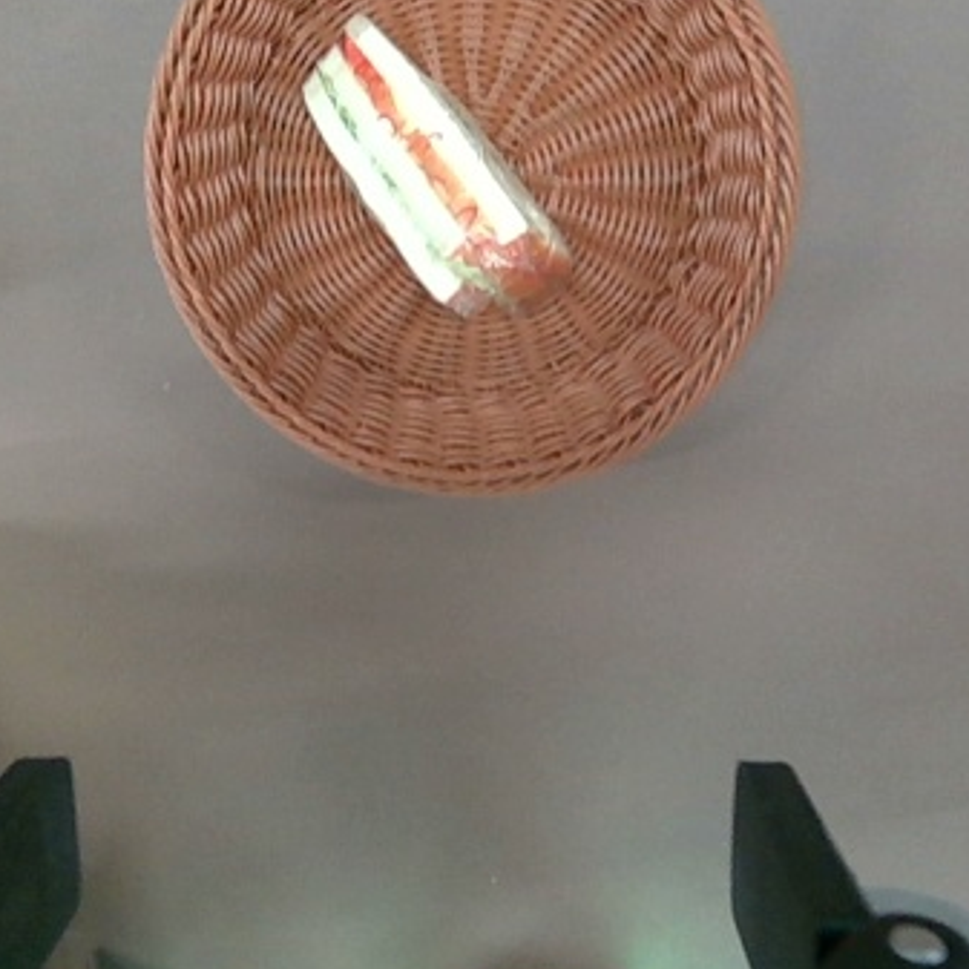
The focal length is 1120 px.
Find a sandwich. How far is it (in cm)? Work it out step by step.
Location: (435, 173)
Endpoints: (371, 211), (478, 129)
Span in the image = √((478 − 371)² + (211 − 129)²) = 135 px
Physical span ≈ 5.6 cm
Depth = focal length × physical span ÷ span in the image = 1120 × 5.6 ÷ 135 = 46.5 cm
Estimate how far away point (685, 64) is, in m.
0.519
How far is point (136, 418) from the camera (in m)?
0.592
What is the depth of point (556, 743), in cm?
65.0
